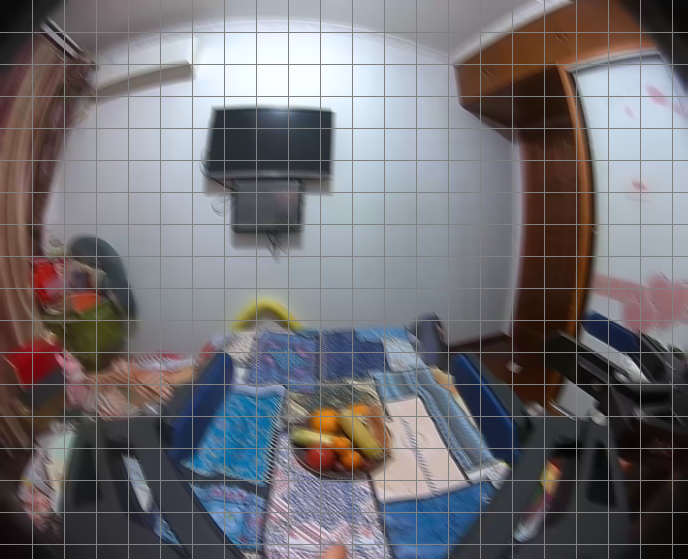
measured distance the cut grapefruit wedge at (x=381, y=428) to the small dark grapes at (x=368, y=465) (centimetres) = 7.6
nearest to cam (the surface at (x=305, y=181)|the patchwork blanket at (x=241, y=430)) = patchwork blanket at (x=241, y=430)
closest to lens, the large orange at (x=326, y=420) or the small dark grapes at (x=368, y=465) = small dark grapes
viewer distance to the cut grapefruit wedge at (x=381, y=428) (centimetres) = 42.4
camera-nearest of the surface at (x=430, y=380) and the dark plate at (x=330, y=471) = dark plate at (x=330, y=471)
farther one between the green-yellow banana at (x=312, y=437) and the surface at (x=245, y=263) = surface at (x=245, y=263)
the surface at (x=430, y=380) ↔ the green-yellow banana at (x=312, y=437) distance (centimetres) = 41.0
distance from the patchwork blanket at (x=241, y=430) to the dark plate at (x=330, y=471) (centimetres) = 19.5
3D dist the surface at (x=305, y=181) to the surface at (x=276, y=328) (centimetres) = 89.6
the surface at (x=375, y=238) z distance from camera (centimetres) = 164.8
